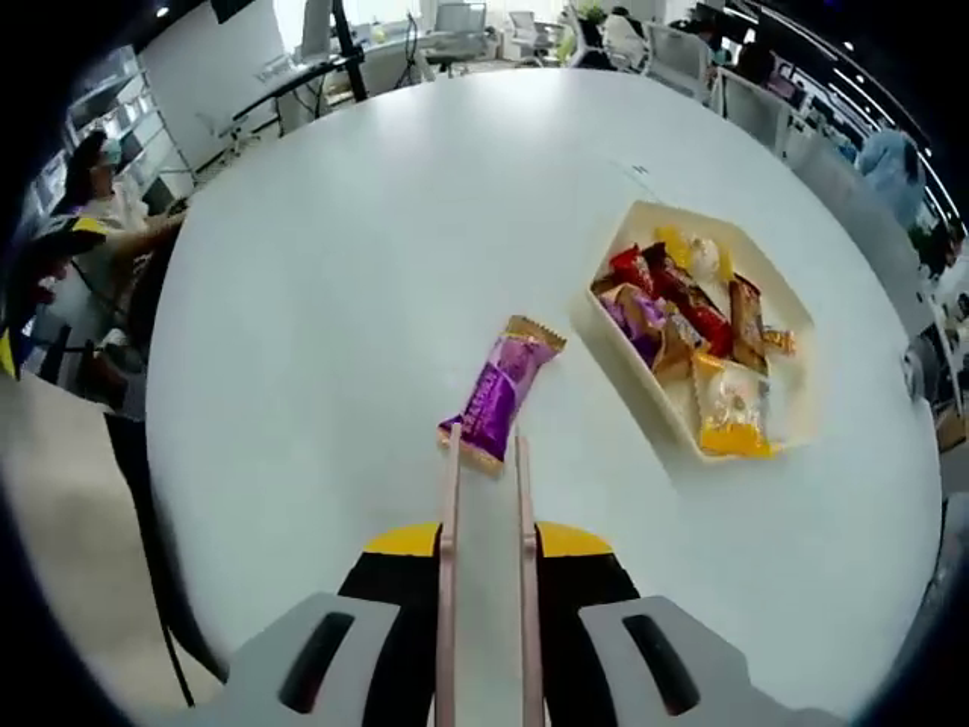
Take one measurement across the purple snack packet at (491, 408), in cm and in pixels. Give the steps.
Physical size ≈ 8.2 cm
Endpoints: (465, 454), (540, 326)
Apparent size = sqrt((540 - 465)^2 + (454 - 326)^2) = 148 px
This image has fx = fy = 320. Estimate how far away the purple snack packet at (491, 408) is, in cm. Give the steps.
Distance = focal length * physical size / apparent size = 320 * 8.2 / 148 = 17.7 cm
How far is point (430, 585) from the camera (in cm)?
6.4
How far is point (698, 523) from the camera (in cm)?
14.6
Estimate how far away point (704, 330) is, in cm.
17.6
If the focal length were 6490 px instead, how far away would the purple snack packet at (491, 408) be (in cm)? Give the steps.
Distance = focal length * physical size / apparent size = 6490 * 8.2 / 148 = 359.6 cm
